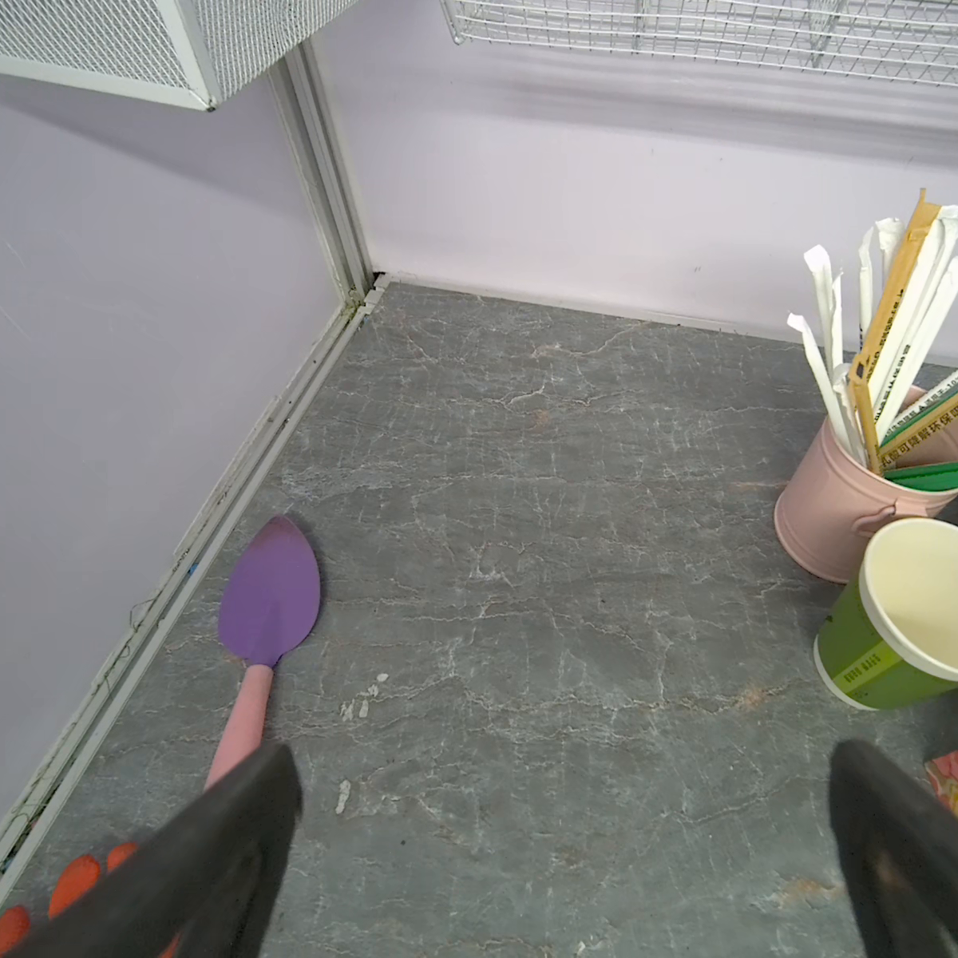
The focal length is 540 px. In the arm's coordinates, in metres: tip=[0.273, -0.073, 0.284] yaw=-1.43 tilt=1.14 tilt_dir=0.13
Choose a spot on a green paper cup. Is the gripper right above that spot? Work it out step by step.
Green paper cup: pixel (928, 613)
Going straight down, the gripper lands at: (532, 887)
Gap right in the image ≈ 0.254 m
Gap up in the image ≈ 0.130 m
Image right, in the arm's axes = (cos(yaw), sin(yaw)) = (cos(-1.43), sin(-1.43)) = (0.140, -0.990)
Image up, in the arm's axes = (-sin(yaw), cos(yaw)) = (0.990, 0.140)
Move = gap right × image right + gap up × image up = 0.254 × (0.140, -0.990) + 0.130 × (0.990, 0.140) = (0.164, -0.233) m
New position = tip + move = (0.273, -0.073) + (0.164, -0.233) = (0.437, -0.306) m
Length of the move = √(0.164² + (-0.233)²) = 0.285 m
Lined up (within 0.02 m)? 0.285 ≥ 0.02, so no
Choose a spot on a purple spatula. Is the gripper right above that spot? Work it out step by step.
Purple spatula: pixel (271, 597)
Going straight down, the gripper lands at: (532, 887)
Gap right in the image ≈ -0.197 m
Gap up in the image ≈ 0.164 m
Image right, in the arm's axes = (cos(yaw), sin(yaw)) = (cos(-1.43), sin(-1.43)) = (0.140, -0.990)
Image up, in the arm's axes = (-sin(yaw), cos(yaw)) = (0.990, 0.140)
Move = gap right × image right + gap up × image up = -0.197 × (0.140, -0.990) + 0.164 × (0.990, 0.140) = (0.135, 0.218) m
New position = tip + move = (0.273, -0.073) + (0.135, 0.218) = (0.408, 0.145) m
Length of the move = √(0.135² + 0.218²) = 0.256 m
Lined up (within 0.02 m)? 0.256 ≥ 0.02, so no
